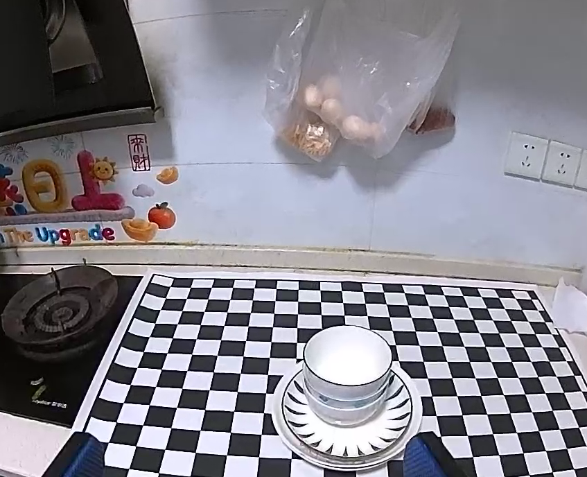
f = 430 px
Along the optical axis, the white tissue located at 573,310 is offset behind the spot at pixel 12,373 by sixteen centimetres.
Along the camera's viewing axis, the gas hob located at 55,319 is seventy-two centimetres out.
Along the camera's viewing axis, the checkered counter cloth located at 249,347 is seventy centimetres out.
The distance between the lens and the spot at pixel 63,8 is fifty-four centimetres.
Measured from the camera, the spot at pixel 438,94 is seventy-two centimetres away.
